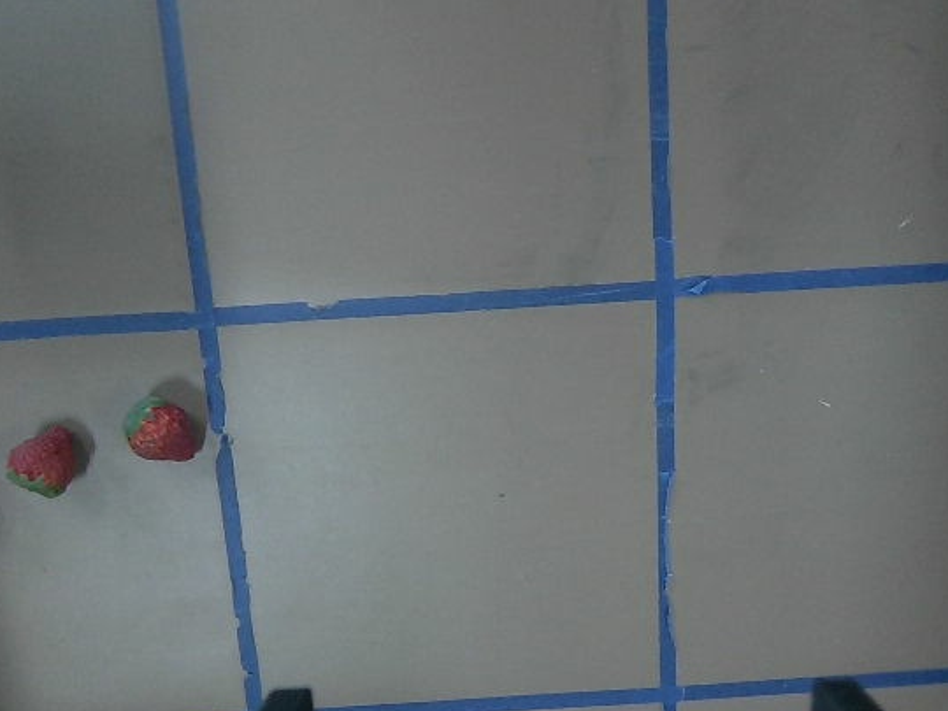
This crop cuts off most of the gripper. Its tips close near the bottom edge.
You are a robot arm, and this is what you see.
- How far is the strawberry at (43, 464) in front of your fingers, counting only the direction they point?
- ~0.252 meters
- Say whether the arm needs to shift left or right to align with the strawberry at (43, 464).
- Left
